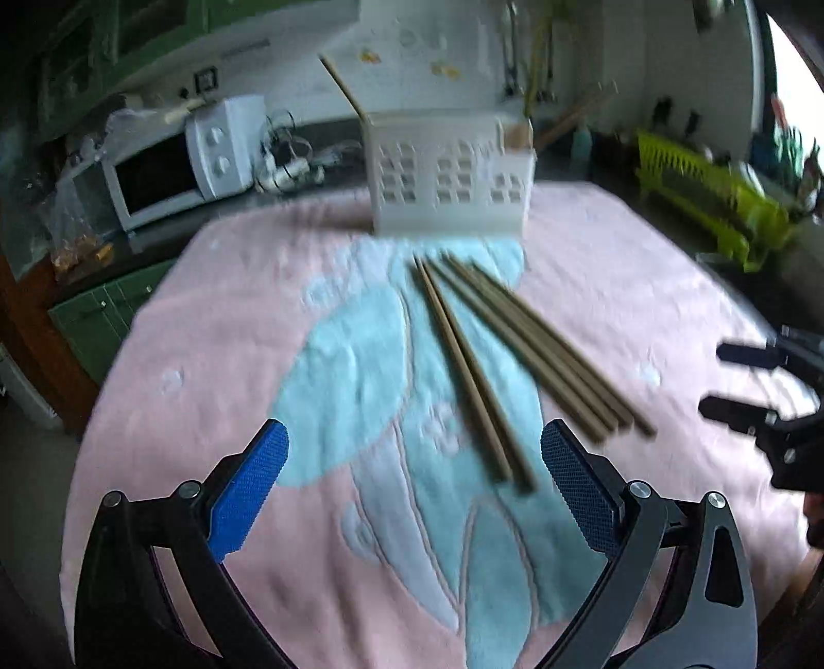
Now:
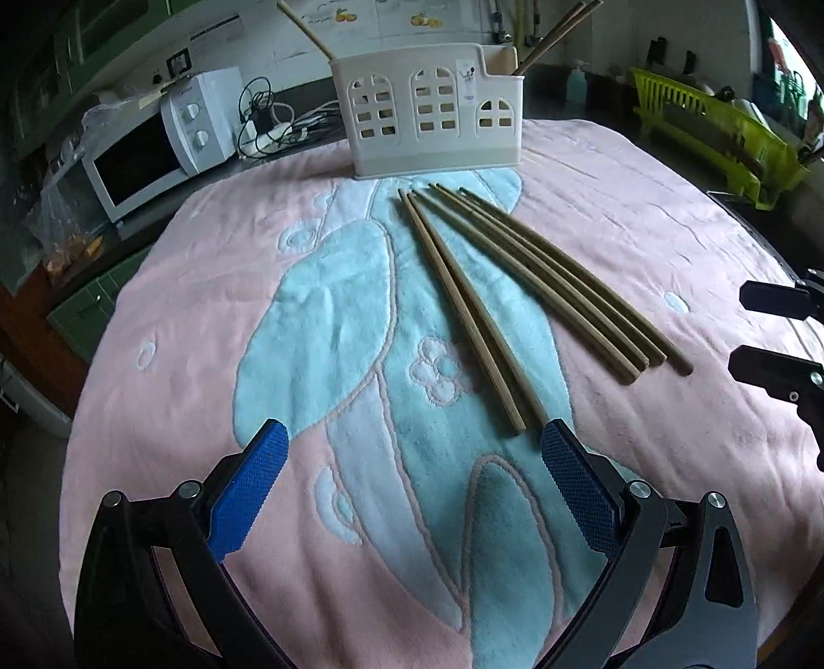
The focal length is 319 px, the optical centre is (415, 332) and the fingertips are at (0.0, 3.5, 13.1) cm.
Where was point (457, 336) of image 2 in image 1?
[461, 399]
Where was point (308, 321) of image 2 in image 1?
[334, 376]
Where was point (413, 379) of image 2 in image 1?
[425, 433]
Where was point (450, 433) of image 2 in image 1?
[453, 478]
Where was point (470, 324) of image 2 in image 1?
[472, 388]
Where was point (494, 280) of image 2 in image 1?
[494, 353]
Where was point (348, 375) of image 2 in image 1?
[370, 428]
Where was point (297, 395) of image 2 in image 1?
[326, 442]
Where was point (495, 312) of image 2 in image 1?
[493, 379]
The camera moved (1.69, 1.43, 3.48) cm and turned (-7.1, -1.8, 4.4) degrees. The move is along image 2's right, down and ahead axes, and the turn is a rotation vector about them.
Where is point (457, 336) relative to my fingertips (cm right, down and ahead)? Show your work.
In image 1: (461, 399)
Lens distortion: too large to triangulate
Depth by eye: about 17.0 cm
Right of the camera = (x - centre x) * depth / focal length = (457 - 415) * 17.0 / 319 = 2.2 cm
Down from the camera = (y - centre y) * depth / focal length = (336 - 332) * 17.0 / 319 = 0.2 cm
From the fingertips = (right, down, depth) - fingertips = (2.2, 0.2, 17.0) - (0.0, 3.5, 13.1) = (2.2, -3.3, 3.9) cm
Between the fingers? no
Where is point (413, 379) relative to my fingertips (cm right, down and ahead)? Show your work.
In image 1: (425, 433)
Lens distortion: small
Without the rotation = (425, 433) rotated by (7.1, 1.8, -4.4) degrees = (441, 390)
Shift in x = 441 - 413 = 28 px
Pixels from centre = 441 - 415 = 26 px
Depth = (focal length * move right - pixels from centre * move ahead) / shift = (319 * 1.69 - 26 * 3.48) / 28 = (539.11 - 90.48) / 28 = 448.63 / 28 = 16.0 cm
Right of the camera = (x - centre x) * depth / focal length = (413 - 415) * 16.0 / 319 = -0.1 cm
Down from the camera = (y - centre y) * depth / focal length = (379 - 332) * 16.0 / 319 = 2.4 cm
From the fingertips = (right, down, depth) - fingertips = (-0.1, 2.4, 16.0) - (0.0, 3.5, 13.1) = (-0.1, -1.1, 2.9) cm
Between the fingers? no
